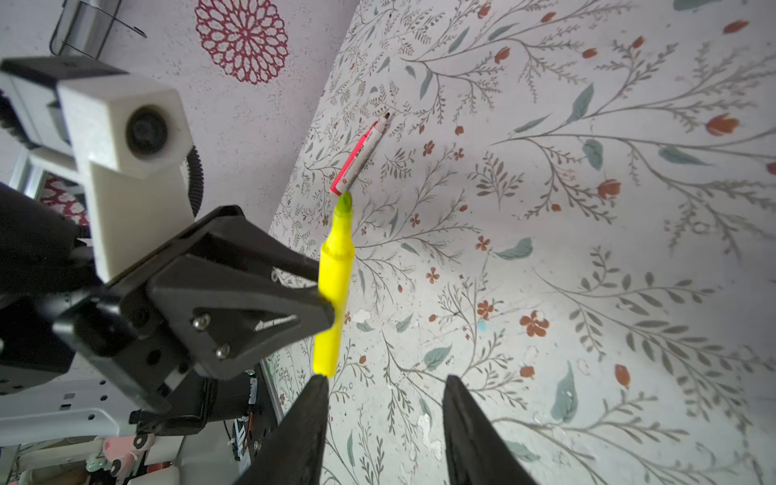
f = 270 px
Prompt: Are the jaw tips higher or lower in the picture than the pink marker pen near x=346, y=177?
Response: Lower.

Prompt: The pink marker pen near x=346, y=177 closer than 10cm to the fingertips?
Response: Nope.

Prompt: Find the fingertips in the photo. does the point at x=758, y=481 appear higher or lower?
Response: Lower.

